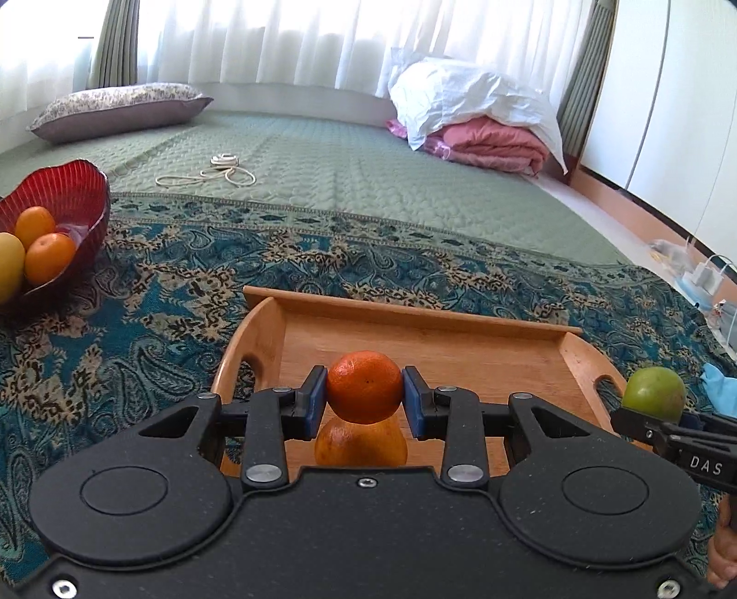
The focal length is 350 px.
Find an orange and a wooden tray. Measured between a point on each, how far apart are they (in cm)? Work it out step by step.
Orange: pixel (364, 387), depth ≈ 12.7 cm
Wooden tray: pixel (290, 331), depth ≈ 28.8 cm
Gap across the image ≈ 6.4 cm
Depth gap = 28.8 - 12.7 = 16.1 cm
Total distance = √(gap across the image² + depth gap²) = √(6.4² + 16.1²) = 17.3 cm
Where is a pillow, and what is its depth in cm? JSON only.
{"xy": [106, 111], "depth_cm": 74.9}
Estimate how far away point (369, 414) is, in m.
0.128
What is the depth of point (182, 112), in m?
0.932
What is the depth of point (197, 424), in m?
0.076
